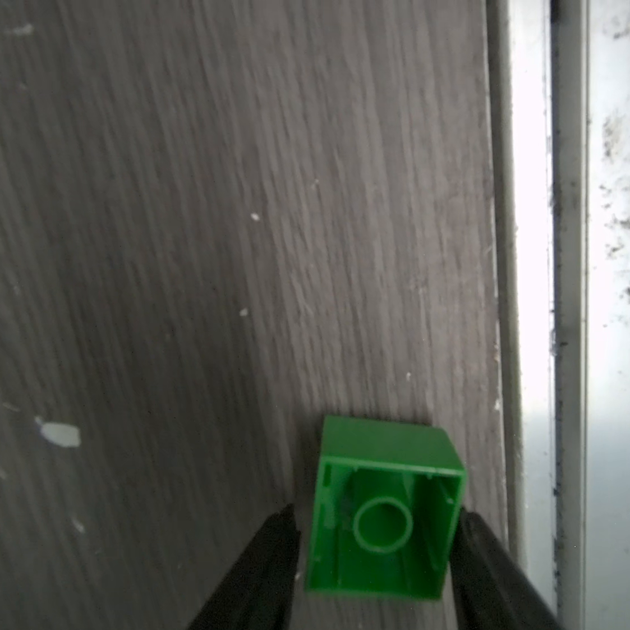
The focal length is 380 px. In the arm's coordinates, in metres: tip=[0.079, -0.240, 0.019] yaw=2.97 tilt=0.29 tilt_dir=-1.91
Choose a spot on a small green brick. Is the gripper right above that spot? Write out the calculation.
Small green brick: at (414, 468)
Where the gripper would land: (366, 536)
Gap right in the picture ≈ 0.010 m
Gap up in the picture ≈ 0.024 m
Picture right, in the arm's axes = (cos(yaw), sin(yaw)) = (cos(2.97), sin(2.97)) = (-0.985, 0.171)
Picture up, in the arm's axes = (-sin(yaw), cos(yaw)) = (-0.171, -0.985)
Move = gap right × picture right + gap up × picture up = 0.010 × (-0.985, 0.171) + 0.024 × (-0.171, -0.985) = (-0.014, -0.022) m
New position = tip + move = (0.079, -0.240) + (-0.014, -0.022) = (0.065, -0.262) m
Length of the move = √((-0.014)² + (-0.022)²) = 0.026 m
Lined up (within 0.02 m)? 0.026 ≥ 0.02, so no
